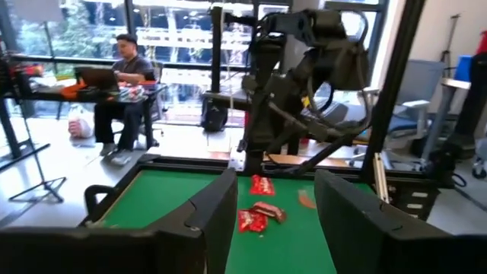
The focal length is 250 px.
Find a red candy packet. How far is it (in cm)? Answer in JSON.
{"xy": [262, 186], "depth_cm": 71.5}
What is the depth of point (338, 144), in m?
0.73
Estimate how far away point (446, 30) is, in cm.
285.9
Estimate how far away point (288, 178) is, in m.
0.77
